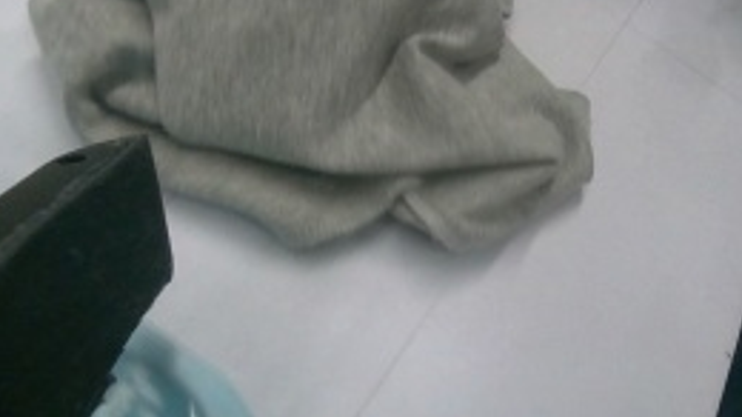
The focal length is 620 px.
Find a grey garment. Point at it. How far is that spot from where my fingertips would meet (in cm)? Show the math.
Where the fingertips would meet: at (464, 187), depth ≈ 10.8 cm
Grey garment: at (292, 44), depth ≈ 19.4 cm
Ahead = object depth - fingertip depth = 19.4 - 10.8 = 8.6 cm
Right of the fingertips ≈ -5.0 cm
Down from the fingertips ≈ -4.9 cm
Total distance = sqrt(ahead^2 + right^2 + down^2) = sqrt(8.6^2 + (-5.0)^2 + (-4.9)^2) = 11.1 cm
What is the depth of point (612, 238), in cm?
25.6
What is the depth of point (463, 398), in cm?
20.1
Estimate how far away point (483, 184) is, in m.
0.214
